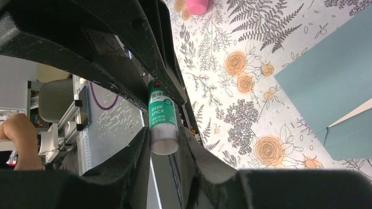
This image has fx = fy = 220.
Tell me how far into the scene the envelope @ column 329, row 77 sits, measured from the camera. [cm] A rough figure will do. Use a full sentence. Answer: The envelope @ column 329, row 77 appears at a camera distance of 26 cm.
By how much, and which way, is the envelope @ column 329, row 77 off to the side of the gripper, in cm? A rough figure will do. Use a full sentence. Answer: Measured left/right from the fingertips, the envelope @ column 329, row 77 sits 20 cm to the right.
